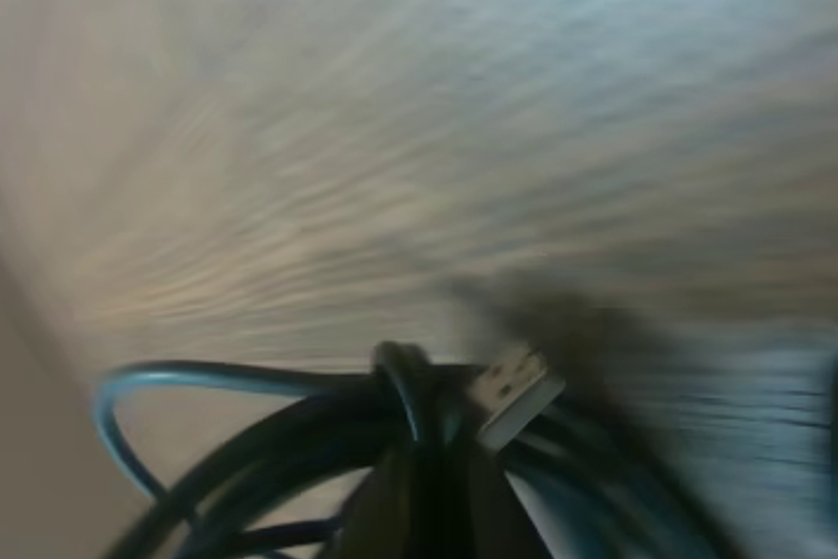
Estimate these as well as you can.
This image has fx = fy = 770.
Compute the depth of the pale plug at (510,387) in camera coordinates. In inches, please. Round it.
4
